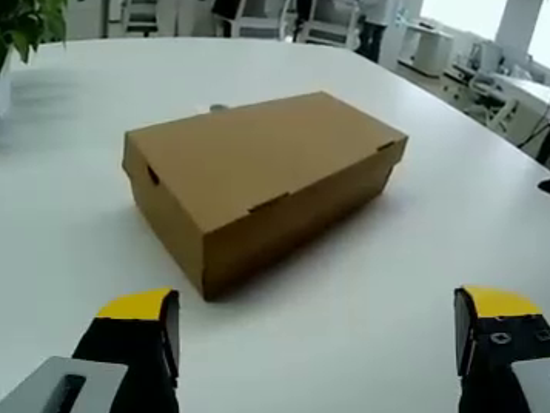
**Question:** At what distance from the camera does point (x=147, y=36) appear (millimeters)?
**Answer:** The depth is 2652 millimeters.

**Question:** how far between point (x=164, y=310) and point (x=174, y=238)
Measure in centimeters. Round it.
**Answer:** 17 centimeters

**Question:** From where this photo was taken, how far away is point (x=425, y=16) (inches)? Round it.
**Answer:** 179 inches or so.

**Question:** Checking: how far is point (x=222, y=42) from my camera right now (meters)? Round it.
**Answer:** Somewhere near 0.97 meters.

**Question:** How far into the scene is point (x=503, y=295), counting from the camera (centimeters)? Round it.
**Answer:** 10 centimeters, roughly.

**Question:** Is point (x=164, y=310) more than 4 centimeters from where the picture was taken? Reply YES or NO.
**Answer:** YES

